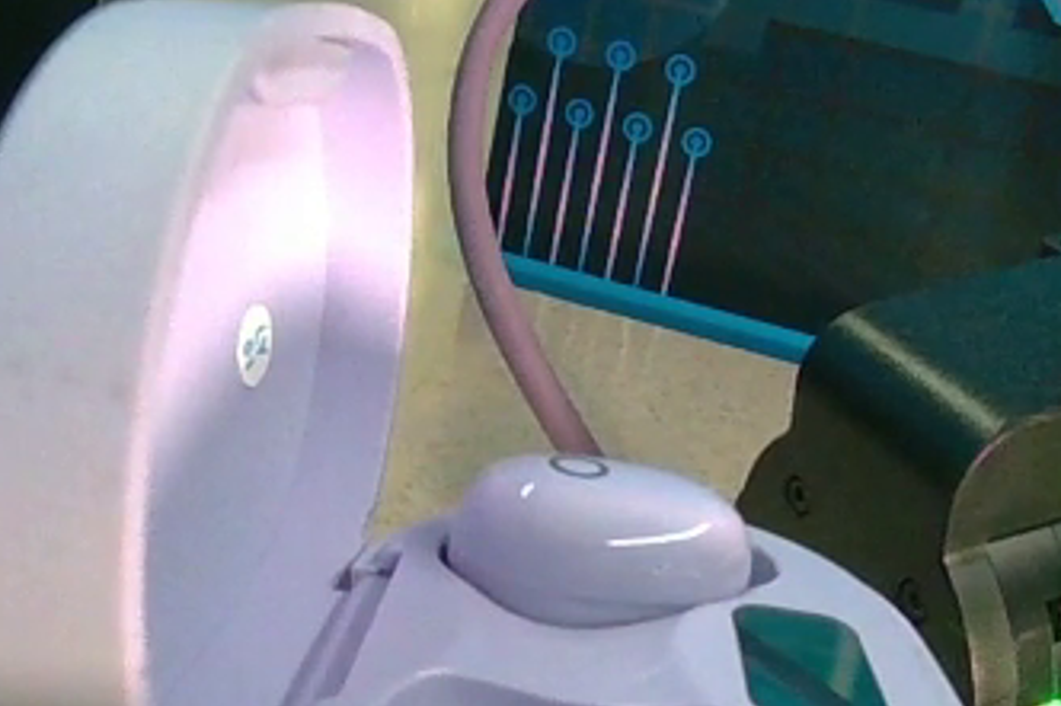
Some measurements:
- Depth estimate for the seated earbud, please.
- Roughly 8.1 centimetres
- How long does the seated earbud measure from end to end?
- Roughly 2.0 centimetres
- Not the length, the width: how wide is the seated earbud?
- Roughly 1.1 centimetres
